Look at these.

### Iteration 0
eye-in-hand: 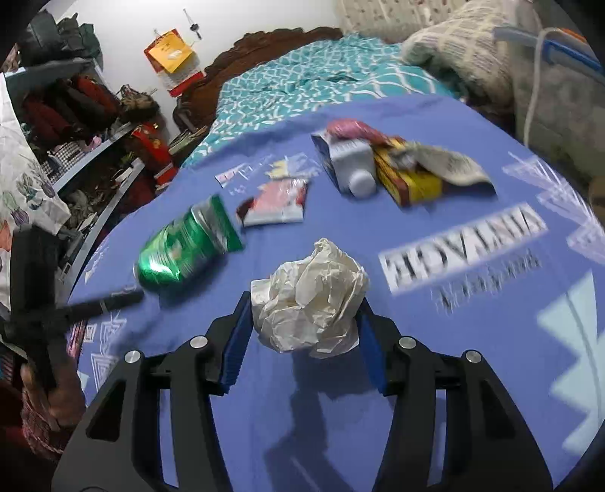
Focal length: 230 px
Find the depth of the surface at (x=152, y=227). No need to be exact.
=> approx. 43 centimeters
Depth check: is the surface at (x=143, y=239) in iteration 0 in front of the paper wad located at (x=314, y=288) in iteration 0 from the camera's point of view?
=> nope

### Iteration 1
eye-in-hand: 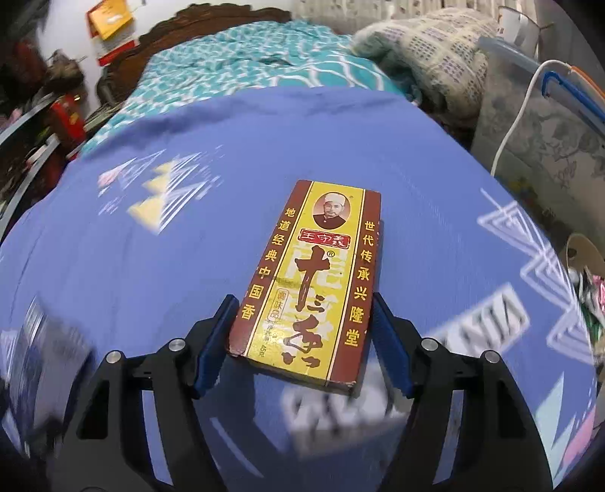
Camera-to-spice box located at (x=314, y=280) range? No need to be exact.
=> approx. 11 centimeters
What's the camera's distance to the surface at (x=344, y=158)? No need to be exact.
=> approx. 22 centimeters
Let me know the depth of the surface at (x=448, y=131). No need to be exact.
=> approx. 41 centimeters
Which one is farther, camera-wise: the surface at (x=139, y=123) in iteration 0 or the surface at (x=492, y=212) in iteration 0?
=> the surface at (x=139, y=123) in iteration 0
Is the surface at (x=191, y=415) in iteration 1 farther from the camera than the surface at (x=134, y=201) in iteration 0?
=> nope
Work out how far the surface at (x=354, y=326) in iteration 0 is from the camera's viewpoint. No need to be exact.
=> approx. 10 centimeters
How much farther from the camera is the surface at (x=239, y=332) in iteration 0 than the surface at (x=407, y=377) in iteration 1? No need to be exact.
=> 3 centimeters
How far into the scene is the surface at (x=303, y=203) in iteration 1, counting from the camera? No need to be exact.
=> approx. 14 centimeters
